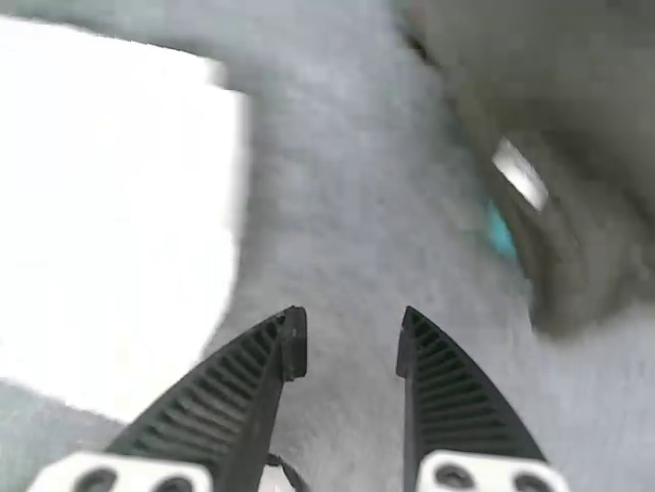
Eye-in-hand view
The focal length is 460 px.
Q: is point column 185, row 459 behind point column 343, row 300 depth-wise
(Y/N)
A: N
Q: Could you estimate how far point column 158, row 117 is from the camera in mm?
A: 199
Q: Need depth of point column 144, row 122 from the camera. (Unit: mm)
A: 199
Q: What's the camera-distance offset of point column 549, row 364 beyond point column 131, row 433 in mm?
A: 159
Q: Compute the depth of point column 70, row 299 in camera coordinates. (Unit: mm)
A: 218
